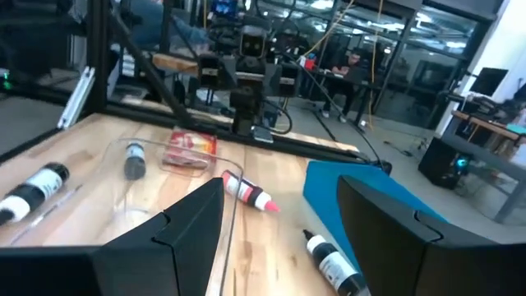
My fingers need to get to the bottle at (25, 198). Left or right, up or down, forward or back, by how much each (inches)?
I'd say 11.5 inches left, 4.4 inches down and 6.8 inches forward.
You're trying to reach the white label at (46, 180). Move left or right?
It's left for the white label at (46, 180).
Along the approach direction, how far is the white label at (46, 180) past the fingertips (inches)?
Close to 8.3 inches.
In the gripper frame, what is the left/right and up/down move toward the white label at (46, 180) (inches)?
Aligning the claw with the white label at (46, 180) in the gripper's own frame takes 11.6 inches left and 4.3 inches down.
